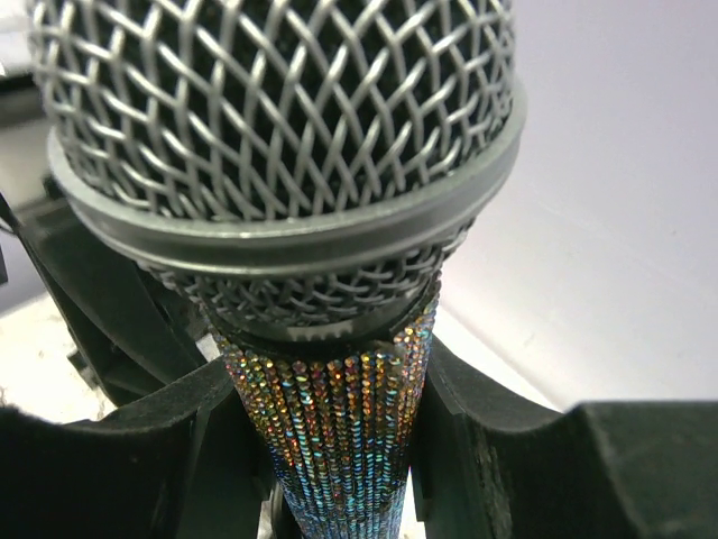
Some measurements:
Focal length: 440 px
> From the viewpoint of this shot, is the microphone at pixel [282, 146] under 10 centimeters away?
yes
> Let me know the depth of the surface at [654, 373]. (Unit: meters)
0.402
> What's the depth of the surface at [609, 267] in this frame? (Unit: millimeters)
386
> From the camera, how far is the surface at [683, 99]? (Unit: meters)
0.279
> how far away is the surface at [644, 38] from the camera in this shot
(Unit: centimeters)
27.9
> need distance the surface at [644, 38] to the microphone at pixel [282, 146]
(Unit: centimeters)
33.1
